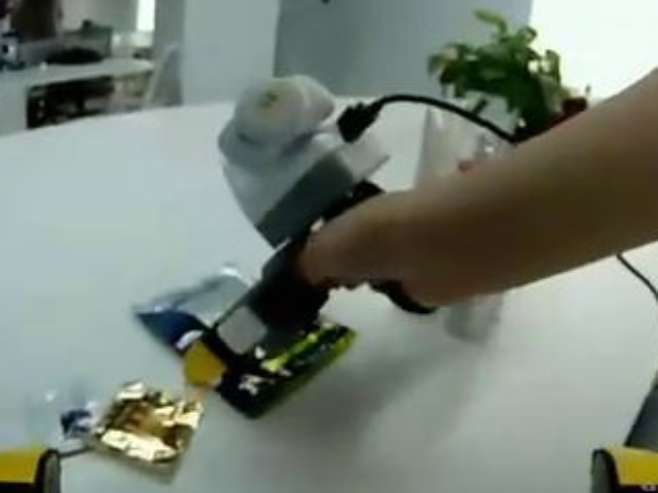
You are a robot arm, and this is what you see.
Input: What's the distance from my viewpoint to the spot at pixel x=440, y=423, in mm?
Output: 278
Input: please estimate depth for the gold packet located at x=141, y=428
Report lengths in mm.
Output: 243
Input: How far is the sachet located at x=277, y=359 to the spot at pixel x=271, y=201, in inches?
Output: 5.4
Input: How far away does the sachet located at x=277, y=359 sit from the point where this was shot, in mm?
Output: 307
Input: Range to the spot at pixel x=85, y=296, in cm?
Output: 35.8
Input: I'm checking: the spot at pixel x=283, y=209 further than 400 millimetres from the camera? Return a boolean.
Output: False
